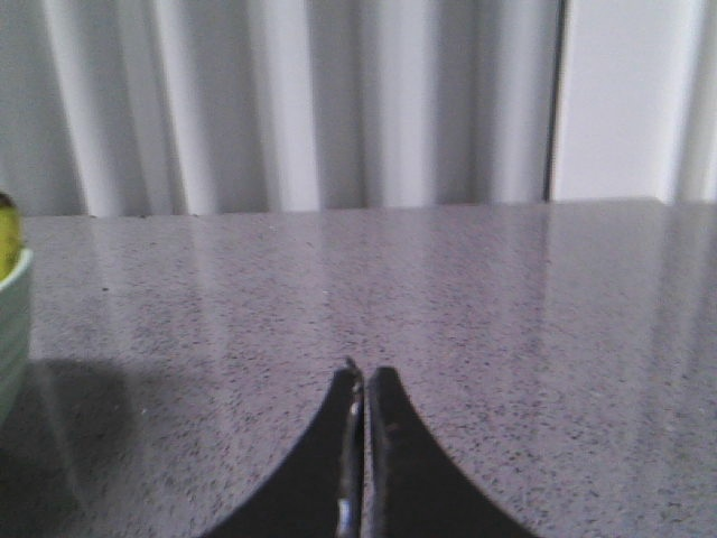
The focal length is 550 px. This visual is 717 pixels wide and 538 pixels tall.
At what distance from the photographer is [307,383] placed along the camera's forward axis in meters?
0.314

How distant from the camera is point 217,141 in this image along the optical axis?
26.06 inches

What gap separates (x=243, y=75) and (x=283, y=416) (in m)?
0.469

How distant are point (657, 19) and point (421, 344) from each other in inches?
18.30

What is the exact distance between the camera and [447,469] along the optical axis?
0.075 meters

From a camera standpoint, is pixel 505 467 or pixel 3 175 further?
pixel 3 175

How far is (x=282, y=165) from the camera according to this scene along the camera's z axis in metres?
0.671

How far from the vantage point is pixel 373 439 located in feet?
0.286

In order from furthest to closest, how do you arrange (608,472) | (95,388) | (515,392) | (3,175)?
(3,175), (95,388), (515,392), (608,472)

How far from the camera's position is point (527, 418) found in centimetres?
27.4

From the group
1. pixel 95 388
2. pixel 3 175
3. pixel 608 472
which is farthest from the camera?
pixel 3 175

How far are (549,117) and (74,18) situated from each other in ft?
1.780

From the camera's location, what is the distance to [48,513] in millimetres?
232

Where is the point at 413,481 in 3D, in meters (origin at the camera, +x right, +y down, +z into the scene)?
(0.007, 0.030, 0.073)

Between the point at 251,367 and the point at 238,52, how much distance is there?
0.428 meters

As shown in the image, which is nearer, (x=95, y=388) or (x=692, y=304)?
(x=95, y=388)

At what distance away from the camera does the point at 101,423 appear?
290 mm

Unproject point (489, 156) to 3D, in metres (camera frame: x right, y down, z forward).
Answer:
(0.150, -0.120, 0.652)

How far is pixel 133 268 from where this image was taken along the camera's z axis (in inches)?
20.15

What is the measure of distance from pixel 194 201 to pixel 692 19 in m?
0.585

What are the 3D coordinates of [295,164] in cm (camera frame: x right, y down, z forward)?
(-8.2, -11.3, 66.3)

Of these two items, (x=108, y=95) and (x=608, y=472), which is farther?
(x=108, y=95)

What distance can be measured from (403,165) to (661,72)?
0.291m
